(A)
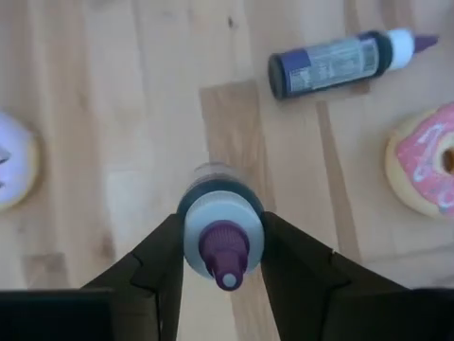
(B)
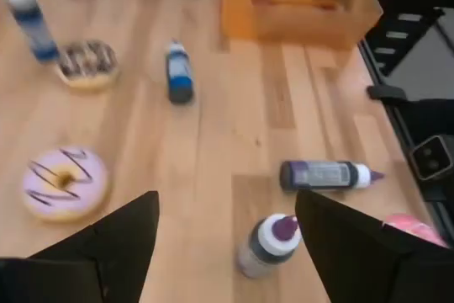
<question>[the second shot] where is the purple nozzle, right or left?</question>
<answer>Right</answer>
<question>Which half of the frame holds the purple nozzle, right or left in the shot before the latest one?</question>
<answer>Right</answer>
